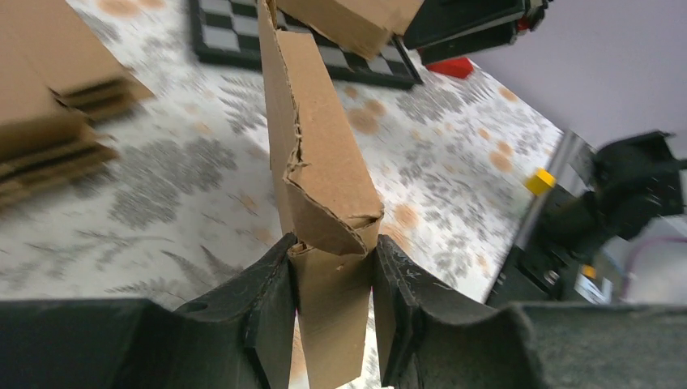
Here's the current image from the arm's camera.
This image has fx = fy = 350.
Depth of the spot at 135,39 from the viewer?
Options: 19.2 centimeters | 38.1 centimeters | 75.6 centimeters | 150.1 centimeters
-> 38.1 centimeters
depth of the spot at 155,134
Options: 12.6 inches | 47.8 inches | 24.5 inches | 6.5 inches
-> 12.6 inches
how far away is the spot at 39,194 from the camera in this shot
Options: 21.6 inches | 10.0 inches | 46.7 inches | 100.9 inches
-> 10.0 inches
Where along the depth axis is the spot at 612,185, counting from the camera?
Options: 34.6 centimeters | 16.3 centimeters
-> 34.6 centimeters
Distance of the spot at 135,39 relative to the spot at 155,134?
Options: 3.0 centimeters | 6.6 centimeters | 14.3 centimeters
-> 14.3 centimeters
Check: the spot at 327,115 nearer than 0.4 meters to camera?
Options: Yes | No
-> Yes
